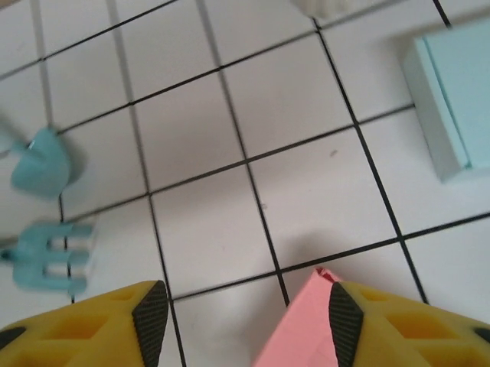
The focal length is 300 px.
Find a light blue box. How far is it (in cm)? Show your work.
Location: (446, 65)
Endpoints: (446, 30), (446, 180)
Apparent span = 180 - 30 = 150 px
Real span ≈ 10.7 cm
Distance from the camera = focal length · real span / apparent span = 300 · 10.7 / 150 = 21.4 cm
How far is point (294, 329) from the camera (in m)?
0.206
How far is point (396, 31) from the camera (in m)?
0.264
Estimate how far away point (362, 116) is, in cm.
25.7
